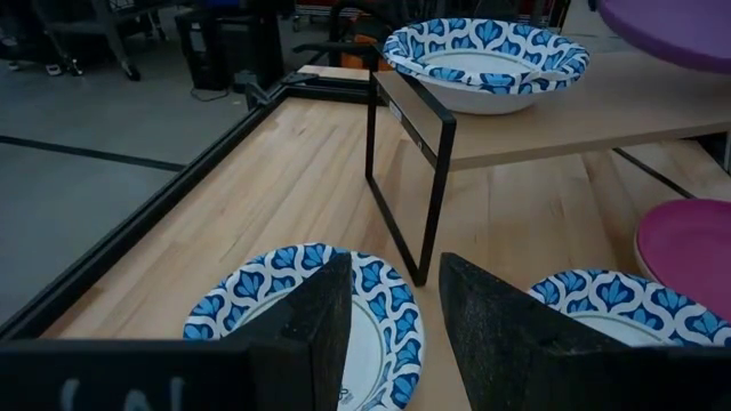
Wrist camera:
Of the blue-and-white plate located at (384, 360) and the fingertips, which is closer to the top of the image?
the fingertips
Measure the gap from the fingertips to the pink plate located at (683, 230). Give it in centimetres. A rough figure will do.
44
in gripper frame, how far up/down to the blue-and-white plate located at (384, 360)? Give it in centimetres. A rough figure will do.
down by 17
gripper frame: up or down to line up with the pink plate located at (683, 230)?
down
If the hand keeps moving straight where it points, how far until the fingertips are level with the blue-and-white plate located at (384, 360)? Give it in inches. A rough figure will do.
6
